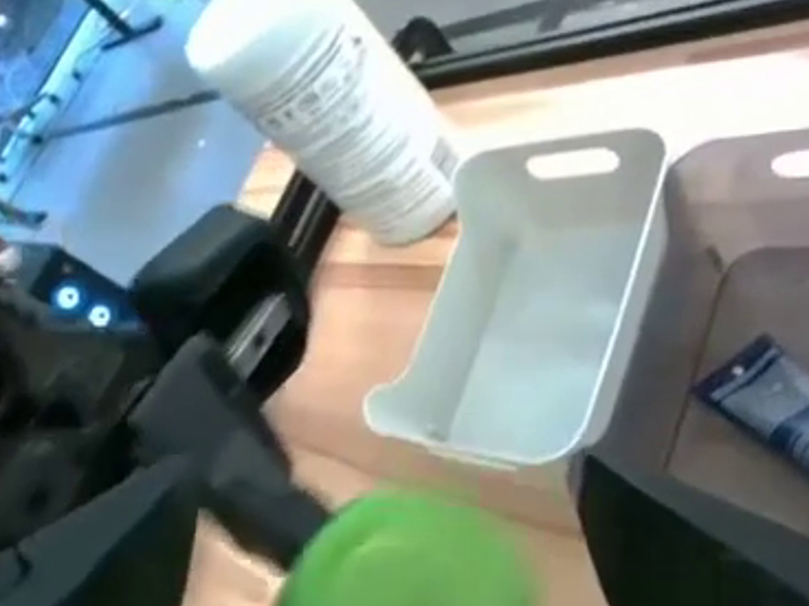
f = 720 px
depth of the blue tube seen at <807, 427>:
0.31 metres
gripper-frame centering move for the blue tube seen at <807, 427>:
Right 0.20 metres / down 0.08 metres
